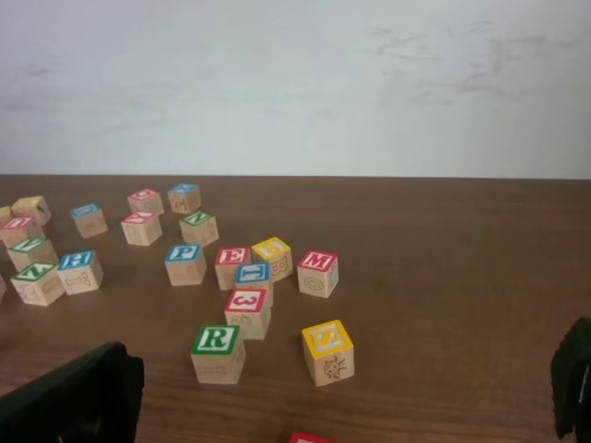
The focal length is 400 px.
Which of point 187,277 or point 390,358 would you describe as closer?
point 390,358

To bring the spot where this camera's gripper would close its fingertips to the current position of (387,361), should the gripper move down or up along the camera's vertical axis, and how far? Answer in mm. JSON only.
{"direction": "down", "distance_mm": 74}

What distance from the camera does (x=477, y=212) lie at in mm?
496

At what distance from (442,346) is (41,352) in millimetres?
336

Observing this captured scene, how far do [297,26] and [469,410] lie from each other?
19.40 inches

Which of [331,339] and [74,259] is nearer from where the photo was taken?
[331,339]

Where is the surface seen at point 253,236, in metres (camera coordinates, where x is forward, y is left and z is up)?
(0.491, 0.050, -0.019)

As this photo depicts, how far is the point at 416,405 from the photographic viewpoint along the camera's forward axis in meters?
0.270

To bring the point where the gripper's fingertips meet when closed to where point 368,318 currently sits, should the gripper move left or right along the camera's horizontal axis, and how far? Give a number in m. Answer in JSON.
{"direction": "right", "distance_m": 0.058}

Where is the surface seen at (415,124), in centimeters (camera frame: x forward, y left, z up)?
(56.9, -17.5, 14.1)

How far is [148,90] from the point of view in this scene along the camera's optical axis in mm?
628

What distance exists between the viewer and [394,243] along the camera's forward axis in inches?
17.81

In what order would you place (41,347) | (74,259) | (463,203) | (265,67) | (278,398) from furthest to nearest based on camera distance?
(265,67), (463,203), (74,259), (41,347), (278,398)

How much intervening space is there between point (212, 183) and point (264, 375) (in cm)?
39.7

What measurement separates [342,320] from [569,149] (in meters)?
0.441

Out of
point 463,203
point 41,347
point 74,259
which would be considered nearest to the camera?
point 41,347

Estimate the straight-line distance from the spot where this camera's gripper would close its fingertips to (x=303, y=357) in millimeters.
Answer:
236

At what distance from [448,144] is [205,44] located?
0.380 metres

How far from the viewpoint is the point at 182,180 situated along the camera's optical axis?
0.672 m

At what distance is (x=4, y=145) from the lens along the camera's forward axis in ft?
2.411

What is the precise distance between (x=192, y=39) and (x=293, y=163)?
22.7cm

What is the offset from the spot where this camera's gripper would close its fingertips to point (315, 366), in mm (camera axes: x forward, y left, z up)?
(188, -8, -68)

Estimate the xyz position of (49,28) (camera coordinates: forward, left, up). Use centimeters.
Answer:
(61.2, 36.0, 28.4)

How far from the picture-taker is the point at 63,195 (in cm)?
65.3

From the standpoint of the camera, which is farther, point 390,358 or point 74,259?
point 74,259

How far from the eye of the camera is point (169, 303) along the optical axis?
0.395m

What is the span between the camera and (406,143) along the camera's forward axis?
0.585m
